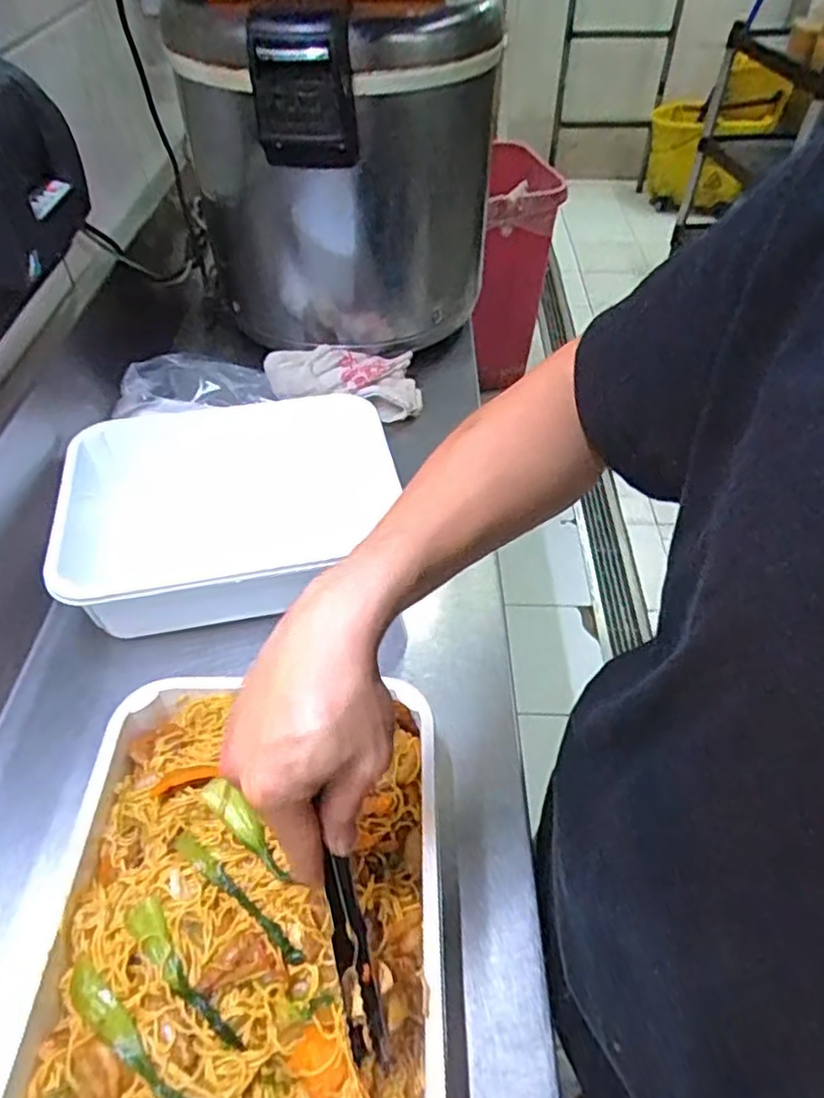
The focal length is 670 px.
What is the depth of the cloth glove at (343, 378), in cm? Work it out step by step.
Edges: (265, 376), (419, 388)
Real size ≈ 18.4 cm
Size in the image = sqrt((419 - 265)^2 + (388 - 376)^2) = 154 px
Depth = focal length * real size / size in the image = 670 * 18.4 / 154 = 80.1 cm
